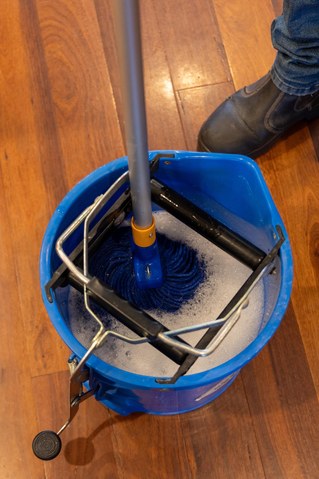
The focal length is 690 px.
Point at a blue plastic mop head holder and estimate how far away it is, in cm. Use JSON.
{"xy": [146, 265], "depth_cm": 93.7}
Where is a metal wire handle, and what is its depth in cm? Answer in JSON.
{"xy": [166, 334], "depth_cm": 74.8}
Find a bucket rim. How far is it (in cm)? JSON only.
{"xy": [189, 378], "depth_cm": 80.5}
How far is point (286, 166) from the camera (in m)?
1.193
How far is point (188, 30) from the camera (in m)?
1.276
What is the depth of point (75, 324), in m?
0.980
